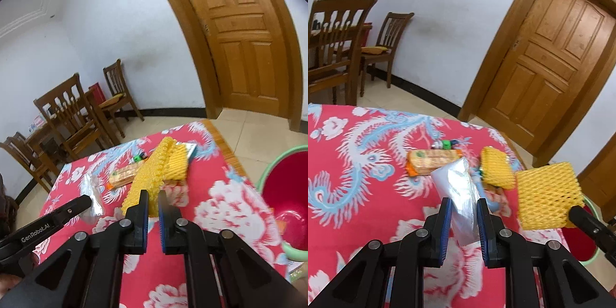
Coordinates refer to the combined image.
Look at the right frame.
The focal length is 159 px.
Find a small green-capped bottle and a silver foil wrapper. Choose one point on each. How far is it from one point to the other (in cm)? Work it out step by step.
Small green-capped bottle: at (444, 145), depth ≈ 28.9 cm
Silver foil wrapper: at (459, 191), depth ≈ 12.5 cm
Difference in the image plane ≈ 6.3 cm
Depth difference = 28.9 - 12.5 = 16.4 cm
Total distance = √(difference in the image plane² + depth difference²) = √(6.3² + 16.4²) = 17.6 cm
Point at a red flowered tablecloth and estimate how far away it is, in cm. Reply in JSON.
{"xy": [341, 191], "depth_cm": 16.5}
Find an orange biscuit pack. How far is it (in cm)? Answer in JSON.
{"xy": [431, 162], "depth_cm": 24.1}
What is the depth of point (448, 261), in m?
0.17
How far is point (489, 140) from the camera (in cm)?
39.8
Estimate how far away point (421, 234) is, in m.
0.07
